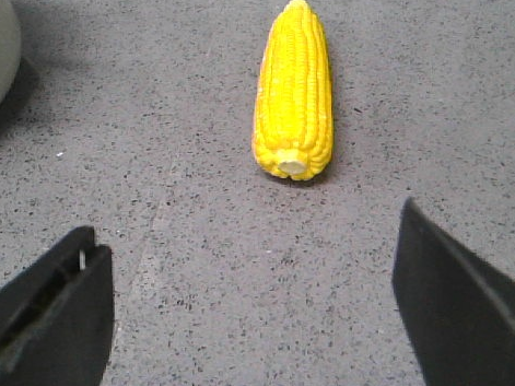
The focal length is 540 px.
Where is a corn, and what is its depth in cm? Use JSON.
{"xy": [292, 129], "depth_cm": 32.5}
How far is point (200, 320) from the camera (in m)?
0.287
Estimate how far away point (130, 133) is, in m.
0.388
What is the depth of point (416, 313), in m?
0.104
